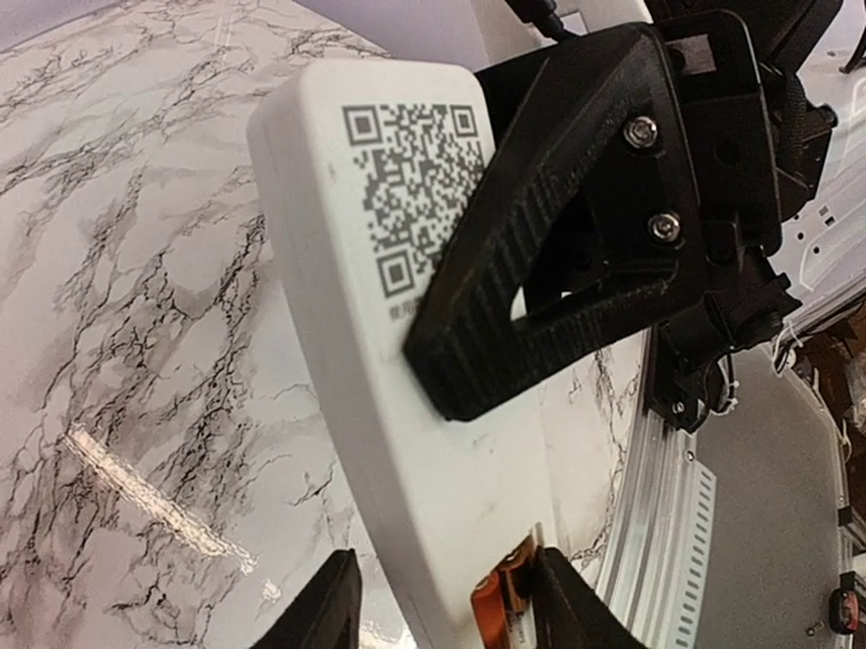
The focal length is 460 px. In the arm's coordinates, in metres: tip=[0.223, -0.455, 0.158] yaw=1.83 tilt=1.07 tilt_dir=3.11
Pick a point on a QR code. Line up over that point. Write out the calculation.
QR code: at (407, 191)
Where the gripper would land: (446, 571)
Offset right in the picture ≈ -0.035 m
Offset up in the picture ≈ 0.041 m
Picture right, in the arm's axes = (cos(yaw), sin(yaw)) = (cos(1.83), sin(1.83)) = (-0.256, 0.967)
Picture up, in the arm's axes = (-sin(yaw), cos(yaw)) = (-0.967, -0.256)
Move = offset right × picture right + offset up × picture up = -0.035 × (-0.256, 0.967) + 0.041 × (-0.967, -0.256) = (-0.031, -0.044) m
New position = tip + move = (0.223, -0.455) + (-0.031, -0.044) = (0.192, -0.499) m
Length of the move = √((-0.031)² + (-0.044)²) = 0.054 m
Already lined up (within 0.02 m)? 0.054 ≥ 0.02, so no
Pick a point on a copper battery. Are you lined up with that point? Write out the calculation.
Copper battery: at (489, 611)
Where the gripper would land: (446, 571)
Offset right in the picture ≈ 0.004 m
Offset up in the picture ≈ -0.009 m
Picture right, in the arm's axes = (cos(yaw), sin(yaw)) = (cos(1.83), sin(1.83)) = (-0.256, 0.967)
Picture up, in the arm's axes = (-sin(yaw), cos(yaw)) = (-0.967, -0.256)
Move = offset right × picture right + offset up × picture up = 0.004 × (-0.256, 0.967) + (-0.009) × (-0.967, -0.256) = (0.008, 0.006) m
New position = tip + move = (0.223, -0.455) + (0.008, 0.006) = (0.231, -0.449) m
Length of the move = √(0.008² + 0.006²) = 0.010 m
Lined up (within 0.02 m)? 0.010 < 0.02, so yes
